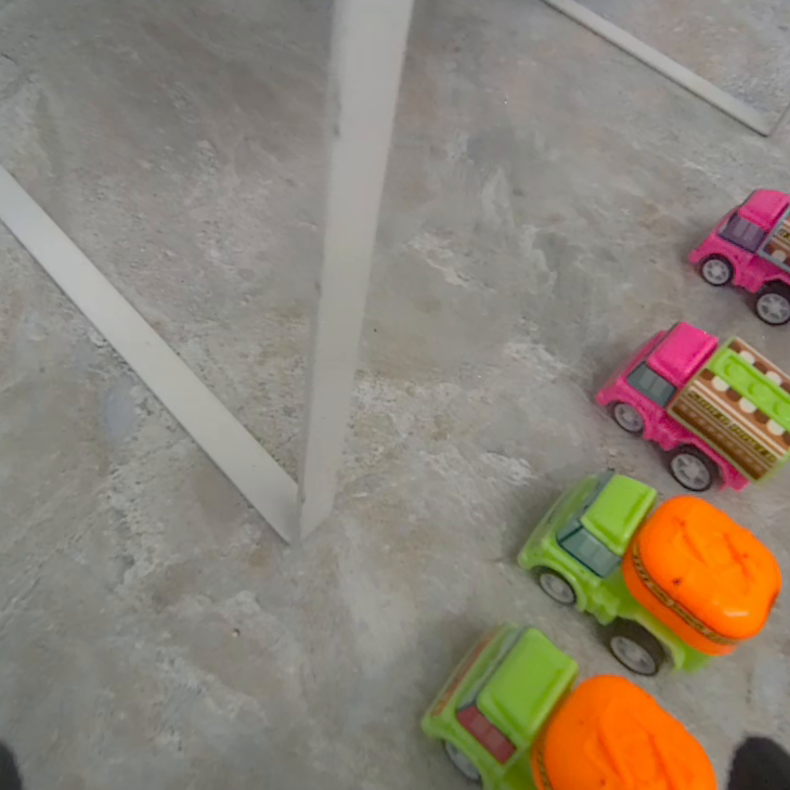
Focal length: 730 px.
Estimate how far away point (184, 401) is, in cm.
20.2
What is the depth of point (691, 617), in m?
0.16
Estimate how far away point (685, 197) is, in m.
0.30
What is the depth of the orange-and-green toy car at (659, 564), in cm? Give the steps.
Real size ~ 3.7 cm
Edge pixels: (604, 624), (714, 506)
Apparent size = sqrt((714 - 604)**2 + (624 - 506)**2) = 161 px
Distance = focal length * real size / apparent size = 730 * 3.7 / 161 = 16.8 cm
